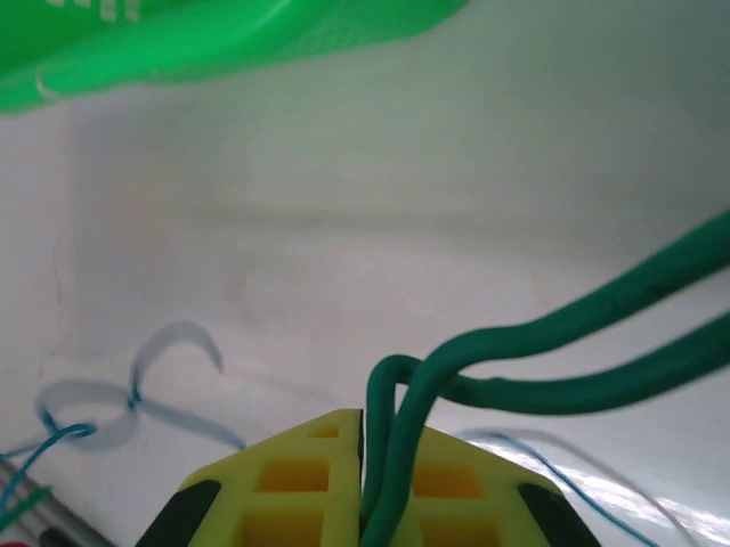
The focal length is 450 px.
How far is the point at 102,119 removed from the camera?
31.6 cm

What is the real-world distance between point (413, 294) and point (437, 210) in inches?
1.42

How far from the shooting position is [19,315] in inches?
17.05

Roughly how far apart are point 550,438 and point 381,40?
0.163m

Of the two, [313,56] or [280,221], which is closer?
[313,56]

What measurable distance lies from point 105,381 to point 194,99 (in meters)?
0.229

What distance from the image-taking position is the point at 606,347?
0.483 ft

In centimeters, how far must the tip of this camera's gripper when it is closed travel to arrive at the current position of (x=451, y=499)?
3.5

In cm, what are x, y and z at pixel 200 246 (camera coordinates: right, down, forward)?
(-9.6, -1.6, 26.5)

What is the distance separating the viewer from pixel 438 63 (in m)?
0.172

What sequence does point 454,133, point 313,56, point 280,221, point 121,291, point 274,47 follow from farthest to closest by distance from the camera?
1. point 121,291
2. point 280,221
3. point 313,56
4. point 454,133
5. point 274,47

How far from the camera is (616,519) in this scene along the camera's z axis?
0.150 meters

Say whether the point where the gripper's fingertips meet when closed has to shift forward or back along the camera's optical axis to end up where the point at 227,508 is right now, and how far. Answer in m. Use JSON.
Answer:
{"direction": "back", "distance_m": 0.036}

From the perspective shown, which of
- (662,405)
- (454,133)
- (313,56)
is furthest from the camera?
(313,56)

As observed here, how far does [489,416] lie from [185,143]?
0.223 metres

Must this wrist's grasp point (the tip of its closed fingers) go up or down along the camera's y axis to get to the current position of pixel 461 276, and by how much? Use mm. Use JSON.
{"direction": "up", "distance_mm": 33}

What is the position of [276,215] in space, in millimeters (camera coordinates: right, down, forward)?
(-44, -29, 228)

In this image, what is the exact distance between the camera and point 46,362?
16.02 inches

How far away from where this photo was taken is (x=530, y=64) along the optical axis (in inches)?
6.03

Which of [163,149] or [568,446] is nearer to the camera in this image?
[568,446]

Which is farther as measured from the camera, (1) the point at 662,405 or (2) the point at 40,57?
(2) the point at 40,57

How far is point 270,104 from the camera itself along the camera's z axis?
223mm

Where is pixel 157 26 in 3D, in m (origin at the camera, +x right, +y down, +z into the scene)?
(-0.051, -0.061, 0.110)

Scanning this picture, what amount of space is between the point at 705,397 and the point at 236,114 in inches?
9.21

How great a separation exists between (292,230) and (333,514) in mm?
176

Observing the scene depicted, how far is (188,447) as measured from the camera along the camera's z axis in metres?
0.289

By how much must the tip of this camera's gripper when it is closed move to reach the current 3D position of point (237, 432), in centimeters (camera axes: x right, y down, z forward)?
(-7.4, 5.9, 16.5)
